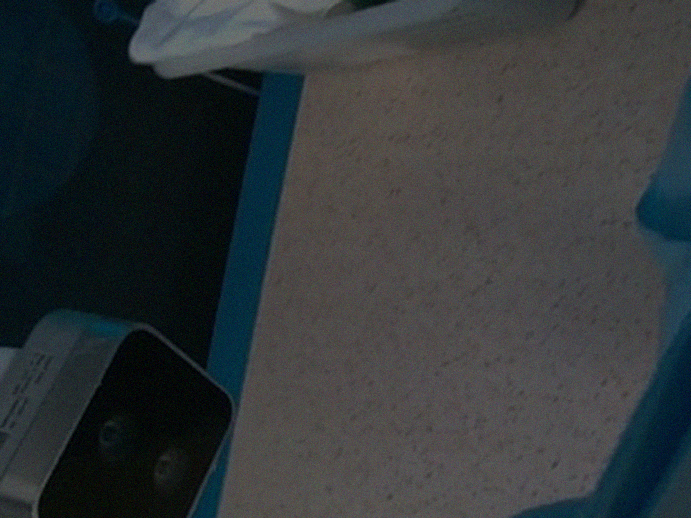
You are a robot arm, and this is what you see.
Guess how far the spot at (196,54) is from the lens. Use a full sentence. The spot at (196,54) appears at a camera distance of 59.2 centimeters.
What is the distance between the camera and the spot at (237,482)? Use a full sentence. The spot at (237,482) has a depth from the camera of 65.6 centimeters.
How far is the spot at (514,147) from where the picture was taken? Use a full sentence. The z-distance from the camera to the spot at (514,147) is 49.9 centimeters.
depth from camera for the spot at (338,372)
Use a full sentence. The distance between the camera and the spot at (338,372) comes out to 58.6 centimeters.
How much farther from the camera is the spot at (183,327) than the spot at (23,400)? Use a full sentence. Depth-wise, the spot at (183,327) exceeds the spot at (23,400) by 56.6 centimeters.
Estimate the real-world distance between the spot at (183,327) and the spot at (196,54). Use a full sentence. The spot at (183,327) and the spot at (196,54) sit about 24.4 centimeters from each other.
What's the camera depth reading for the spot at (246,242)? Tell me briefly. The spot at (246,242) is at a depth of 72.8 centimeters.
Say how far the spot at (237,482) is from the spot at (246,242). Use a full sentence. The segment joining the spot at (237,482) and the spot at (246,242) has a length of 19.1 centimeters.
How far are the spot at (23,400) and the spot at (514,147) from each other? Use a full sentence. As the crow flies, the spot at (23,400) to the spot at (514,147) is 36.8 centimeters.
